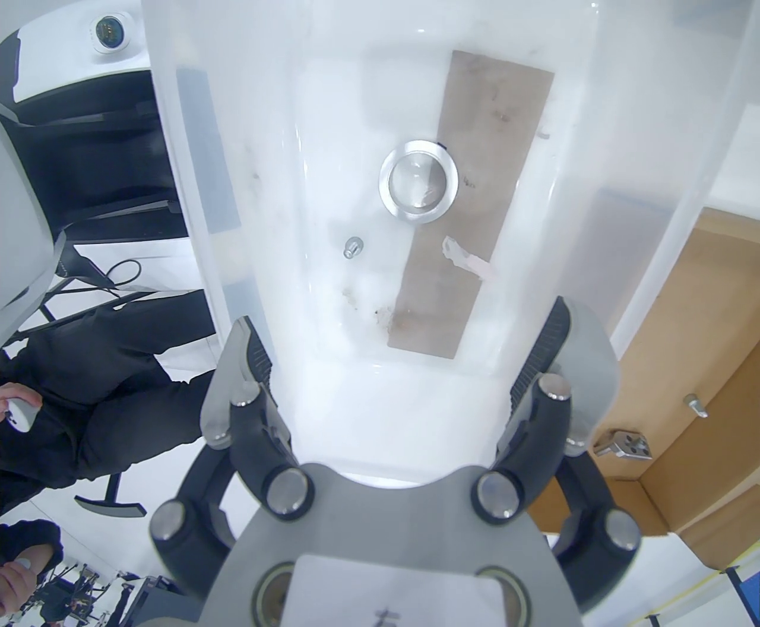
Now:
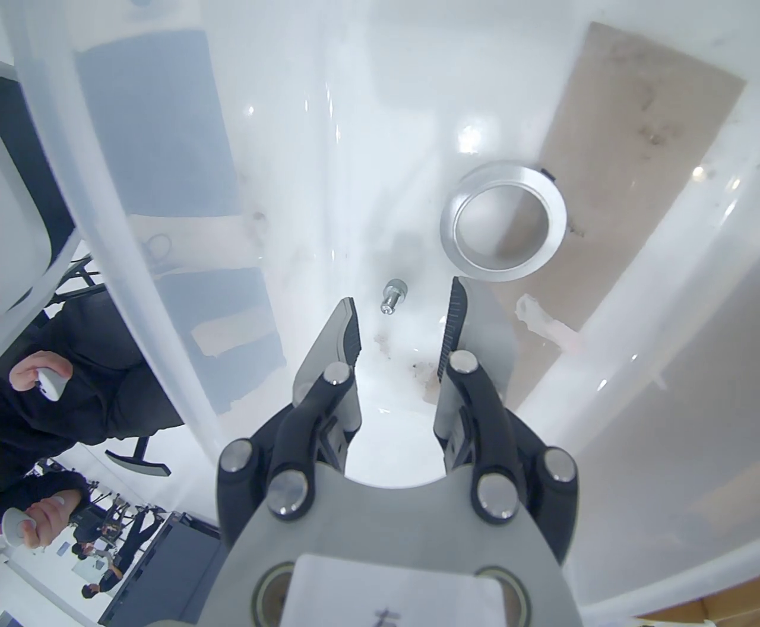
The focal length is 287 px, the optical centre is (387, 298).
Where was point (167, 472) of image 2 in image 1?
[143, 512]
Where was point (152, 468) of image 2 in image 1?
[126, 509]
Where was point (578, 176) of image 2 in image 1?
[463, 147]
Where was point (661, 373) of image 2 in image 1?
[554, 288]
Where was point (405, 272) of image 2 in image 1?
[360, 230]
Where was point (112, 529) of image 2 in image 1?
[82, 604]
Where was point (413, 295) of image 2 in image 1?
[368, 247]
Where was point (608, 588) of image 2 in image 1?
hidden
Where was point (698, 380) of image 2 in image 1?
[575, 283]
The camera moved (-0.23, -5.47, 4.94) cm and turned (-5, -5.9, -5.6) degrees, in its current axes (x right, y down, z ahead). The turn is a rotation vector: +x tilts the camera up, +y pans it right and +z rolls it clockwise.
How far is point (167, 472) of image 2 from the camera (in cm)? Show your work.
In image 1: (143, 512)
Lens distortion: too large to triangulate
Depth ≈ 83.1 cm
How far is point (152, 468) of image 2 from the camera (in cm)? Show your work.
In image 1: (126, 509)
Lens distortion: too large to triangulate
Depth ≈ 82.2 cm
